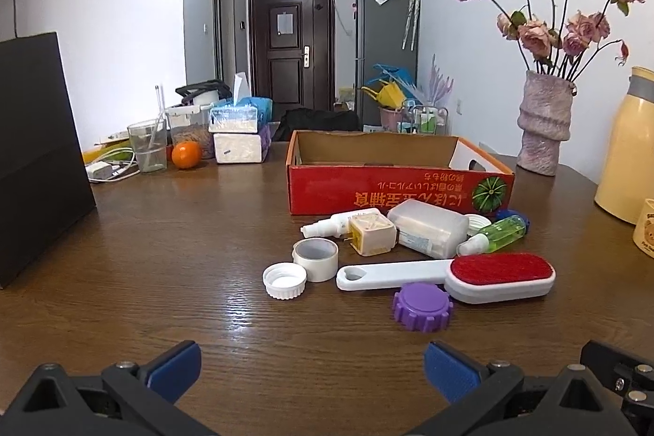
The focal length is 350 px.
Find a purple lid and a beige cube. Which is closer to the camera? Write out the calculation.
Purple lid: pixel (423, 307), depth ≈ 28.7 cm
Beige cube: pixel (374, 234), depth ≈ 37.6 cm
Comparison: 28.7 < 37.6
Answer: purple lid
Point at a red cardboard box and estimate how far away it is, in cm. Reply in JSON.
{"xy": [334, 171], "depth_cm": 43.9}
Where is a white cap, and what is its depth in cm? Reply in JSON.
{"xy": [478, 245], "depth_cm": 36.8}
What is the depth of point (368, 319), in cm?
30.2
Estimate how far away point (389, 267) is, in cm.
33.4
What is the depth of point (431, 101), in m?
2.323
